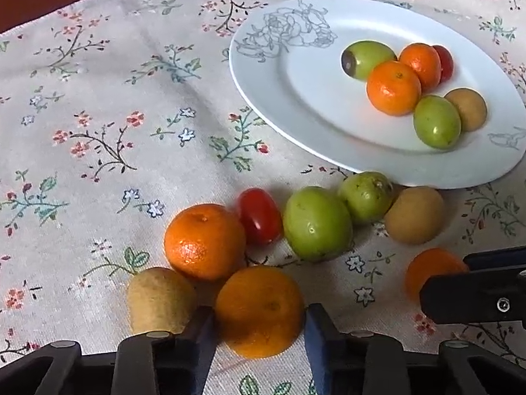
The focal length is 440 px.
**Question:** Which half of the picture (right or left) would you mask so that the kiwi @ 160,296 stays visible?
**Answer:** right

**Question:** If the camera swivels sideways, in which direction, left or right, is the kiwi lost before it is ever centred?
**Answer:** right

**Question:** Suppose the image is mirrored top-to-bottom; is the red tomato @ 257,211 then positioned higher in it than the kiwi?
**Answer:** no

